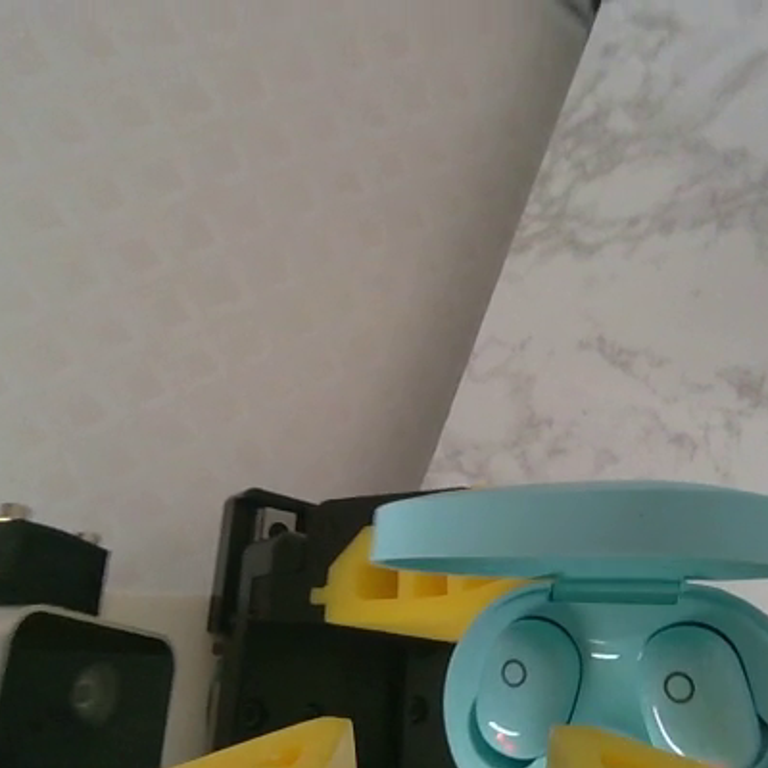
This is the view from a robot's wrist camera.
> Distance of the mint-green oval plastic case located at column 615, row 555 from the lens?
The mint-green oval plastic case located at column 615, row 555 sits about 8.4 cm away.
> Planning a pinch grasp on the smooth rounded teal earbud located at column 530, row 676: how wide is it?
Close to 1.5 cm.
